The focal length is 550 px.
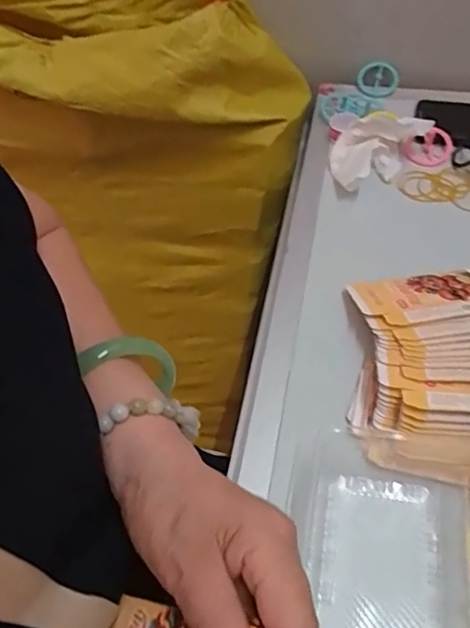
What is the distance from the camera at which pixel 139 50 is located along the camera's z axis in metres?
0.597

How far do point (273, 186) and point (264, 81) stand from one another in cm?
12.1

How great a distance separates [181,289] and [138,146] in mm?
224

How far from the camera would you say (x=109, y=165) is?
73.2 centimetres

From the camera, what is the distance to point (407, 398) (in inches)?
14.73

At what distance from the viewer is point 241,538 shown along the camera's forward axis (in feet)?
0.786

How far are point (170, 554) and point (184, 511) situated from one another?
0.019 meters

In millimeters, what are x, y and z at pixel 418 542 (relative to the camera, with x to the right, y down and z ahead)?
(127, 159, 362)

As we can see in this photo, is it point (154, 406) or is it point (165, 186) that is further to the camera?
point (165, 186)

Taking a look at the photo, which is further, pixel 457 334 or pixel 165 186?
pixel 165 186

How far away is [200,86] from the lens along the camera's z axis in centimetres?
62.3

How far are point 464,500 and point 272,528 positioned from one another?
7.65 inches

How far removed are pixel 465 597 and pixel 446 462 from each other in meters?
0.088

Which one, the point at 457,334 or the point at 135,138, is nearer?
the point at 457,334

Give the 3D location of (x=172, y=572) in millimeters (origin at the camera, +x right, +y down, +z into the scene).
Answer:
(-27, 113, 239)

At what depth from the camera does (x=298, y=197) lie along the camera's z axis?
1.927 ft

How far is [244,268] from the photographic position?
78.4cm

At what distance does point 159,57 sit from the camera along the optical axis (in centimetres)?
59.3

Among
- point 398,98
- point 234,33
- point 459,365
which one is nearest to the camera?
point 459,365

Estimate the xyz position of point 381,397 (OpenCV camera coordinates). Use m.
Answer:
(0.108, 0.062, 0.393)

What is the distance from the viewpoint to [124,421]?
0.291 metres

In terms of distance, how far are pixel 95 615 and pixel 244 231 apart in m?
0.559

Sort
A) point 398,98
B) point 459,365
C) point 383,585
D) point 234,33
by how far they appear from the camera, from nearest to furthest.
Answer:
1. point 383,585
2. point 459,365
3. point 234,33
4. point 398,98
